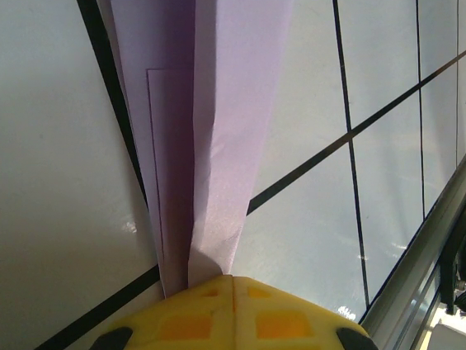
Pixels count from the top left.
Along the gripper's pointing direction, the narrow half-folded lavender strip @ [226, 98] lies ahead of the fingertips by 0.7in.
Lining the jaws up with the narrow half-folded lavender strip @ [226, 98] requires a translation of 0.0in left and 2.0in up.
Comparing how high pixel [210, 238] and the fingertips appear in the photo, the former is higher.
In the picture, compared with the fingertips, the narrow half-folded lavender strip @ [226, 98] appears higher.
